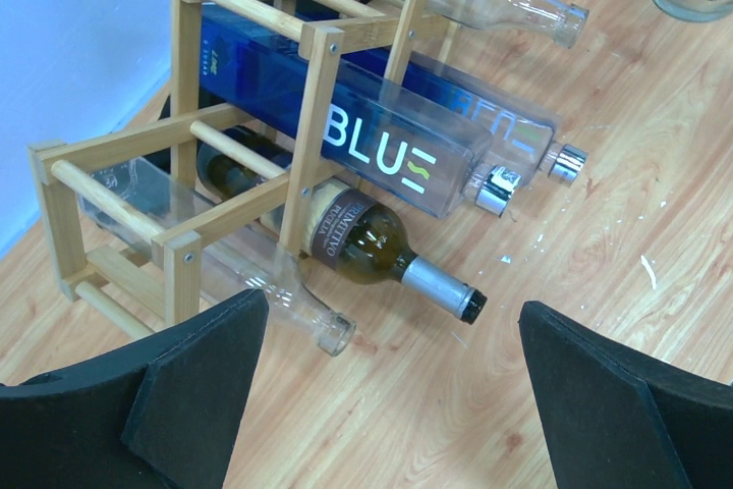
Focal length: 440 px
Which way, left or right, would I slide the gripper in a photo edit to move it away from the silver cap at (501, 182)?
Left.

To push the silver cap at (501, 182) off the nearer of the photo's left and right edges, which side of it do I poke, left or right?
Left.

